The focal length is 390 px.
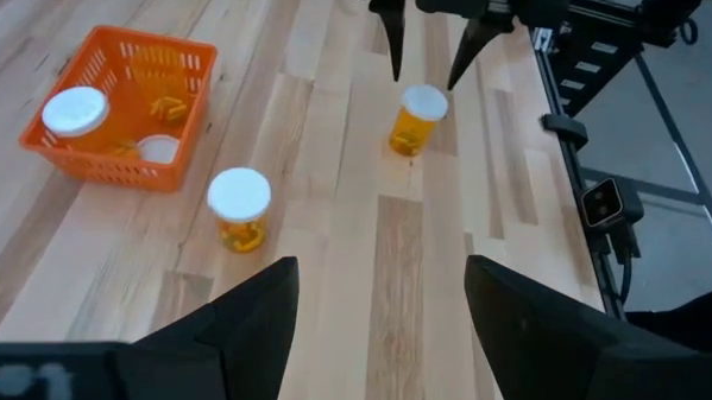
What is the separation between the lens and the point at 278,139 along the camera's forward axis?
0.401 m

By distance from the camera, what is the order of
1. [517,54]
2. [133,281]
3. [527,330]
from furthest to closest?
1. [517,54]
2. [133,281]
3. [527,330]

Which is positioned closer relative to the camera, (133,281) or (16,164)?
(133,281)

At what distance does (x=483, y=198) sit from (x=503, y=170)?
0.183 ft

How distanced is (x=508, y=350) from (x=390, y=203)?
1.003ft

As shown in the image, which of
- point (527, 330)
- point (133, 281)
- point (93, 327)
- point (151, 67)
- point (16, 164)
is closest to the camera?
point (527, 330)

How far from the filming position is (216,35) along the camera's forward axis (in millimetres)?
468

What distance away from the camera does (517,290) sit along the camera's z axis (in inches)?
3.16

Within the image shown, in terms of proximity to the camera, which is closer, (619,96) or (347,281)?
(347,281)

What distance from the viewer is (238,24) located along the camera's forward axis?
48.7 centimetres

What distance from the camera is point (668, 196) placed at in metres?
1.754

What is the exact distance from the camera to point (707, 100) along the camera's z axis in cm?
226.8

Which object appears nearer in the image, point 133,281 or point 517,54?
point 133,281

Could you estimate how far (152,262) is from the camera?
0.305 meters

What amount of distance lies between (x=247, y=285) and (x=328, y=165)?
1.039 ft

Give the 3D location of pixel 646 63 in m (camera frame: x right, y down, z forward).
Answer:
(1.769, -0.833, 2.358)

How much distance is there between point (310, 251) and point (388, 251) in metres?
0.072

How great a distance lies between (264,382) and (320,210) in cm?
29.0

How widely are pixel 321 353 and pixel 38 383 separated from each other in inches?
11.06

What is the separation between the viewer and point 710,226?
1.702m

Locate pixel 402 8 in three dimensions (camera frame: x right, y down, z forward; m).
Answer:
(0.038, -0.159, 0.322)

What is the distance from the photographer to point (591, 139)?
185.9cm

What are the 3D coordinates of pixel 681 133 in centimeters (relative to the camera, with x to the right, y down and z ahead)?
(171.9, -35.1, 203.8)
